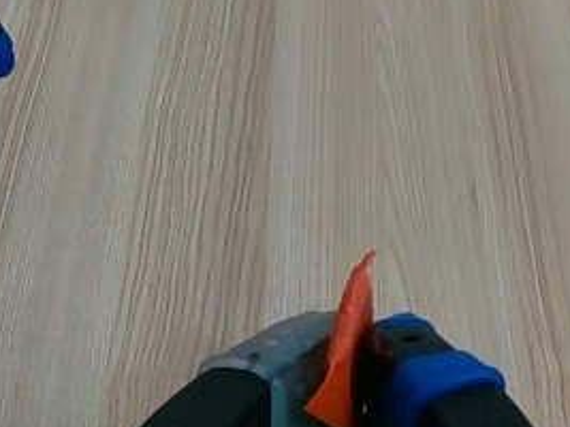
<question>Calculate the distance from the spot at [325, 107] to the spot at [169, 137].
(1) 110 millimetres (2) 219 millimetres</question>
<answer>(1) 110 millimetres</answer>
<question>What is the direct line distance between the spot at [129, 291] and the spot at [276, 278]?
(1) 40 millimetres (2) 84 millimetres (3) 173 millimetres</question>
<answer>(2) 84 millimetres</answer>
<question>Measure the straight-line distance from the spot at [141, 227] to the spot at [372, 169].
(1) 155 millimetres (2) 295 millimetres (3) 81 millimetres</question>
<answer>(1) 155 millimetres</answer>
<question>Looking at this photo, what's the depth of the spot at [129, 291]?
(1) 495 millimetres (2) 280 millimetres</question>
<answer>(1) 495 millimetres</answer>
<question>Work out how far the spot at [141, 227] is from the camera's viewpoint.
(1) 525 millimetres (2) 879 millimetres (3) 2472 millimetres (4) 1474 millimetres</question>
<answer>(1) 525 millimetres</answer>
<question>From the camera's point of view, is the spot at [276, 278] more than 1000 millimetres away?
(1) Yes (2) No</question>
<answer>(2) No</answer>
